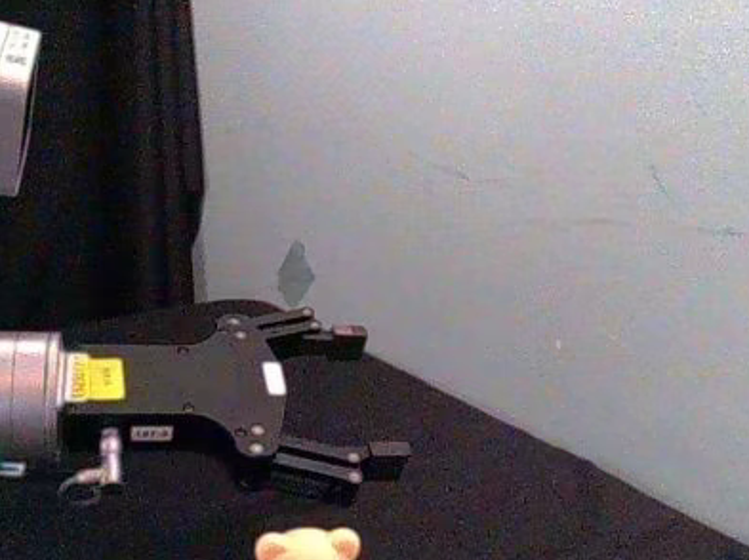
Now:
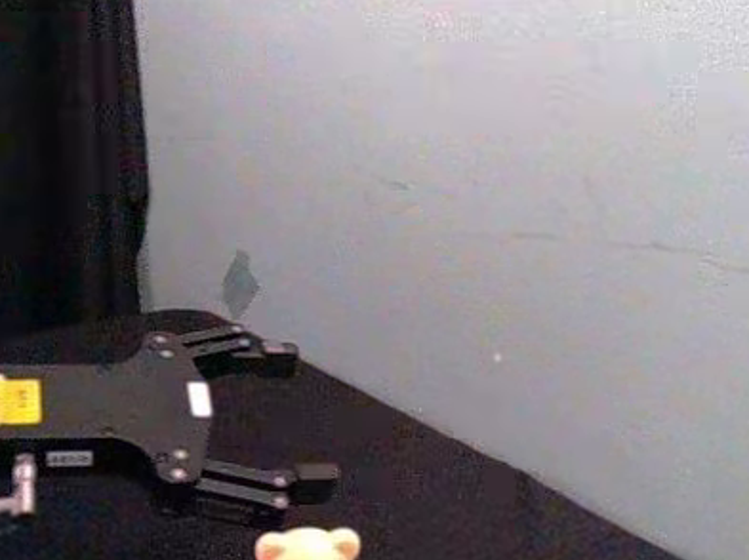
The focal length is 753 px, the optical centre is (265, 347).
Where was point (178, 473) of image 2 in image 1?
[256, 447]
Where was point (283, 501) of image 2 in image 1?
[357, 476]
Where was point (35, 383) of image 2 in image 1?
[118, 362]
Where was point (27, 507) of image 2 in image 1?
[114, 478]
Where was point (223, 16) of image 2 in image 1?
[282, 7]
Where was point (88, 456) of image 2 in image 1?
[169, 431]
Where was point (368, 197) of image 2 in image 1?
[428, 185]
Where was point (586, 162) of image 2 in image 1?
[653, 148]
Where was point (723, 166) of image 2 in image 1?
out of view
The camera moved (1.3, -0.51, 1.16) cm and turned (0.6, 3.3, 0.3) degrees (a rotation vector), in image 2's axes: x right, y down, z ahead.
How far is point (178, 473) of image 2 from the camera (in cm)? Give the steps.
In image 1: (256, 447)
Lens distortion: small
Without the rotation = (256, 447) rotated by (-0.6, -3.3, -0.3) degrees = (213, 455)
Parallax in x = 213 - 178 = 35 px
Pixels from centre = 213 - 265 = -52 px
Depth = (focal length × move right - pixels from centre × move ahead) / parallax = (753 × 1.3 - (-52) × 1.16) / 35 = (978.9 - (-60.32)) / 35 = 1039.22 / 35 = 29.7 cm
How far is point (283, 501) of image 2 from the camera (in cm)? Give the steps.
In image 1: (357, 476)
Lens distortion: small
Without the rotation = (357, 476) rotated by (-0.6, -3.3, -0.3) degrees = (314, 483)
Parallax in x = 314 - 283 = 31 px
Pixels from centre = 314 - 265 = 49 px
Depth = (focal length × move right - pixels from centre × move ahead) / parallax = (753 × 1.3 - 49 × 1.16) / 31 = (978.9 - 56.84) / 31 = 922.06 / 31 = 29.7 cm
